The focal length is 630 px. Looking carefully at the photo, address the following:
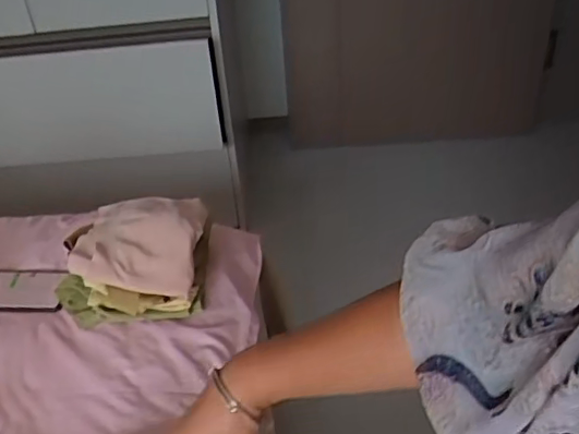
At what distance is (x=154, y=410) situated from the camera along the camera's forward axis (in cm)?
69.4

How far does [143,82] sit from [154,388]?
3.135 feet

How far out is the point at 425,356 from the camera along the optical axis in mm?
463

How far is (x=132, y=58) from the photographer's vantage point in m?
1.40

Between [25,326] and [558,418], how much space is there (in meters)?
0.69

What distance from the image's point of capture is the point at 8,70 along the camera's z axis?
1.37 meters

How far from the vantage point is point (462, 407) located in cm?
44.6

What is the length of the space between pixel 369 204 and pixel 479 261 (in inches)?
63.61

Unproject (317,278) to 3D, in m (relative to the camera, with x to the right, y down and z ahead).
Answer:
(0.091, 0.199, 2.045)

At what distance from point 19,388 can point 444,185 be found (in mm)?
1616

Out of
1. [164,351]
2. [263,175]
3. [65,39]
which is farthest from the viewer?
[263,175]

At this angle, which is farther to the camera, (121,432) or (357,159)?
(357,159)

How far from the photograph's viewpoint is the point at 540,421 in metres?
0.38

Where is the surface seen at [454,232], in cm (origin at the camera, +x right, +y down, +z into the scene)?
(13.2, 1.3, 51.4)

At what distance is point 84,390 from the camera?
73.1 cm

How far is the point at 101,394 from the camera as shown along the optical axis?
2.372 ft

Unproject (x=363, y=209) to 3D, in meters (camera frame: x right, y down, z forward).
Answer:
(0.243, -0.023, 2.089)

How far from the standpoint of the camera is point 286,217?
6.360 ft

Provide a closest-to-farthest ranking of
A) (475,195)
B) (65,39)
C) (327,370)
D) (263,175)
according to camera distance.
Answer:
(327,370), (65,39), (263,175), (475,195)

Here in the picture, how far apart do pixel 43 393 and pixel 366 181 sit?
147.5 cm

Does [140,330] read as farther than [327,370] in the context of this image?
Yes

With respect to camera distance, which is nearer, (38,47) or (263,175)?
(38,47)

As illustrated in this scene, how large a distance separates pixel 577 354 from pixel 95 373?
570 millimetres
